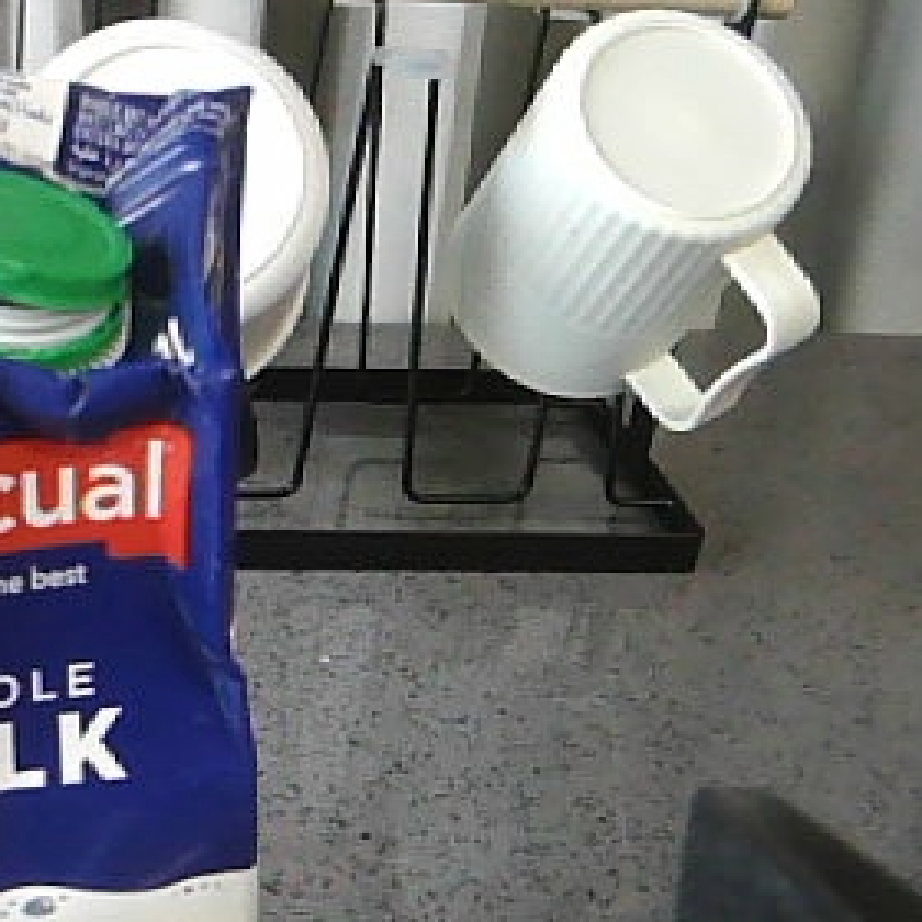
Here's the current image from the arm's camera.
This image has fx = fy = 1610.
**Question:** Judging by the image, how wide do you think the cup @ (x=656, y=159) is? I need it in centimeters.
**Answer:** I'd put it at 9.8 centimetres.

